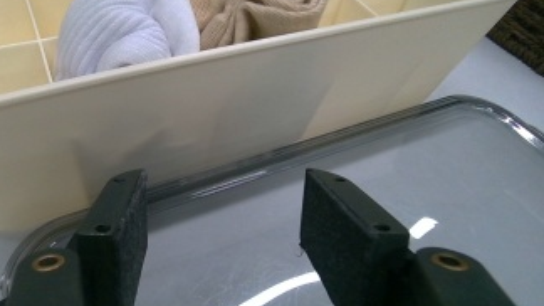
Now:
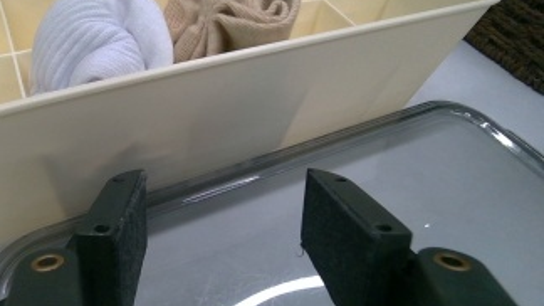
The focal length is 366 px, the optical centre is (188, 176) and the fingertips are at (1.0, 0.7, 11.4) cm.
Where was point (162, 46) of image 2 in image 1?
[188, 34]
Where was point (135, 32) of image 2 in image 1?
[162, 20]
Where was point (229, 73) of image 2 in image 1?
[258, 60]
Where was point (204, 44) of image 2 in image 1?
[231, 32]
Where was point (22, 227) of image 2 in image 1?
[48, 213]
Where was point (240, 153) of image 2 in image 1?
[262, 144]
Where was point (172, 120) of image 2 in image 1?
[198, 107]
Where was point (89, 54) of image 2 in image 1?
[117, 41]
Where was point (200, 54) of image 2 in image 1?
[227, 42]
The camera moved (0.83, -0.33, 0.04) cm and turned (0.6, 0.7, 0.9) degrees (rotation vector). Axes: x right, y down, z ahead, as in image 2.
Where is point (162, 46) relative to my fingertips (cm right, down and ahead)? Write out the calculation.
In image 1: (188, 34)
Lens distortion: small
Without the rotation = (188, 34) rotated by (-0.6, -0.7, -0.9) degrees = (181, 38)
Parallax in x = 181 - 162 = 19 px
Pixels from centre = 181 - 188 = -7 px
Depth = (focal length · move right - pixels from centre · move ahead) / parallax = (366 · 0.83 - (-7) · 0.04) / 19 = (303.78 - (-0.28)) / 19 = 304.06 / 19 = 16.0 cm
Right of the camera = (x - centre x) · depth / focal length = (162 - 188) · 16.0 / 366 = -1.1 cm
Down from the camera = (y - centre y) · depth / focal length = (46 - 176) · 16.0 / 366 = -5.7 cm
From the fingertips = (right, down, depth) - fingertips = (-1.1, -5.7, 16.0) - (1.0, 0.7, 11.4) = (-2.1, -6.4, 4.6) cm
Would the fingertips close on that exact spot? no
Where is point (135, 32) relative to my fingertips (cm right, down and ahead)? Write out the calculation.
In image 1: (162, 20)
Lens distortion: small
Without the rotation = (162, 20) rotated by (-0.6, -0.7, -0.9) degrees = (155, 25)
Parallax in x = 155 - 135 = 20 px
Pixels from centre = 155 - 188 = -33 px
Depth = (focal length · move right - pixels from centre · move ahead) / parallax = (366 · 0.83 - (-33) · 0.04) / 20 = (303.78 - (-1.32)) / 20 = 305.1 / 20 = 15.3 cm
Right of the camera = (x - centre x) · depth / focal length = (135 - 188) · 15.3 / 366 = -2.2 cm
Down from the camera = (y - centre y) · depth / focal length = (32 - 176) · 15.3 / 366 = -6.0 cm
From the fingertips = (right, down, depth) - fingertips = (-2.2, -6.0, 15.3) - (1.0, 0.7, 11.4) = (-3.2, -6.7, 3.9) cm
Would the fingertips close on that exact spot? no
